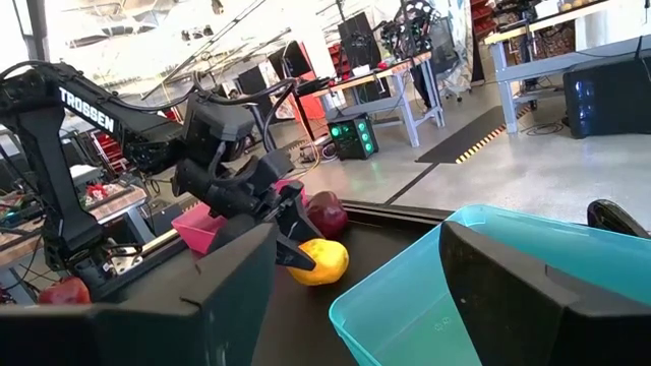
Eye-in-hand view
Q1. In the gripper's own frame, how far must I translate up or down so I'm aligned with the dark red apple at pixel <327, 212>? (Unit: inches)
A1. down by 6.5

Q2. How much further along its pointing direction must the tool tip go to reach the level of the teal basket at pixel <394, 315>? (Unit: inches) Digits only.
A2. 5.5

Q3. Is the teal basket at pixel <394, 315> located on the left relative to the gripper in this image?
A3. nope

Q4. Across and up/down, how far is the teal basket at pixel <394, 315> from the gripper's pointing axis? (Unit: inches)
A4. right by 2.0, down by 6.3

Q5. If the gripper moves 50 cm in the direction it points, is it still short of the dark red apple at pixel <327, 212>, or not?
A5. nope

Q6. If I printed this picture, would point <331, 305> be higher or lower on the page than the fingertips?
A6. lower

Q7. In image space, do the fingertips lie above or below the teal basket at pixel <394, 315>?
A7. above

